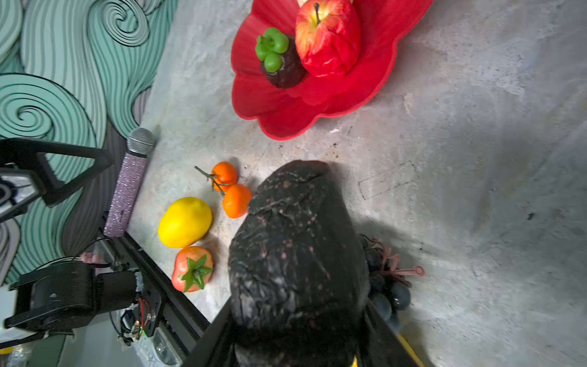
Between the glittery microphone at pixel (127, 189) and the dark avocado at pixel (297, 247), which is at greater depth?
It's the glittery microphone.
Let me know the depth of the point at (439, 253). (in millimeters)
181 millimeters or so.
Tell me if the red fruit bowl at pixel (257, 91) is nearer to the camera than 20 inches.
yes
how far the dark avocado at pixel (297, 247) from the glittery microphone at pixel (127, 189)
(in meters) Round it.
They're about 0.57 meters apart.
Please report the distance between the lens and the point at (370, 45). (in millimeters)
Roughly 248 millimeters from the viewpoint.
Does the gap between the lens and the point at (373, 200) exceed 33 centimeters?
no
